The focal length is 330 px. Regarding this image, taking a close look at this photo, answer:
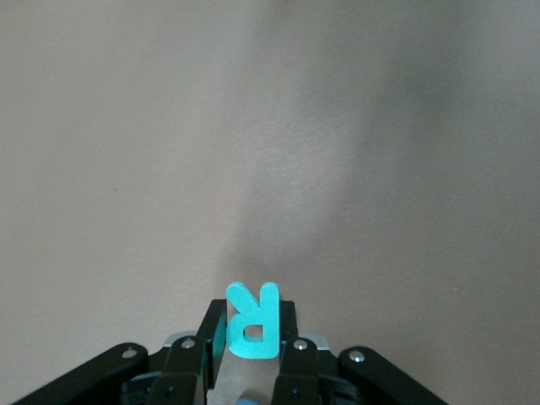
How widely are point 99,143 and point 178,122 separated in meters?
0.052

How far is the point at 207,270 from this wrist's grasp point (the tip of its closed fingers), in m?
0.041

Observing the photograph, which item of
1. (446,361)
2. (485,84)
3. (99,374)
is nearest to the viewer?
(99,374)

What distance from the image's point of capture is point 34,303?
0.621ft

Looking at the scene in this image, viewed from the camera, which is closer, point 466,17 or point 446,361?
point 446,361

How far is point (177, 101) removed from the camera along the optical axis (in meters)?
0.201

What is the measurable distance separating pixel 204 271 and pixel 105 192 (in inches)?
3.06

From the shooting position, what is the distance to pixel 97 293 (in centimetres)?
18.7

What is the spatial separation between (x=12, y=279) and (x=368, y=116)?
0.231 m

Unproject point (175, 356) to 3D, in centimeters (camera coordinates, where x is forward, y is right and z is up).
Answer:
(11.0, -3.3, -5.1)

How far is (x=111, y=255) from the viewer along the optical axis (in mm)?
189

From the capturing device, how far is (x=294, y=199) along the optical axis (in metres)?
0.184

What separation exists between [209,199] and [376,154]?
0.098 metres

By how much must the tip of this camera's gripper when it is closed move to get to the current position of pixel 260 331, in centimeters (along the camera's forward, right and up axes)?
(1.0, 0.4, -0.4)

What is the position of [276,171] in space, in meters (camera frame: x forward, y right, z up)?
(0.188, 0.002, 0.020)

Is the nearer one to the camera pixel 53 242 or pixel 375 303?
pixel 375 303

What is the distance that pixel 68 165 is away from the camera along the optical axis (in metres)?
0.202

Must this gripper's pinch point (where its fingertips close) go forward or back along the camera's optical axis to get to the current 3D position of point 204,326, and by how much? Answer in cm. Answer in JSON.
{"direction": "back", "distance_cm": 3.0}

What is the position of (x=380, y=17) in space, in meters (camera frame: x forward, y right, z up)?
(0.197, 0.066, 0.115)

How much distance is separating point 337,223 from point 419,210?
0.045 m

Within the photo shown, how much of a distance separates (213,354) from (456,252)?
0.433ft

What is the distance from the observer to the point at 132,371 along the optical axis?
0.342ft

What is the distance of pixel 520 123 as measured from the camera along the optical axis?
0.179 m

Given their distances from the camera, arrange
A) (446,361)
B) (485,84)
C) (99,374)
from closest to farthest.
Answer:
(99,374)
(446,361)
(485,84)

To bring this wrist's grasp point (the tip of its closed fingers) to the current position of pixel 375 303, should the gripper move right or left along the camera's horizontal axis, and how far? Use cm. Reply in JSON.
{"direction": "right", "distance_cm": 6.4}

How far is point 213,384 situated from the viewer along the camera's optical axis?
5.06 inches

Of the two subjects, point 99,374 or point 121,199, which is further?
point 121,199
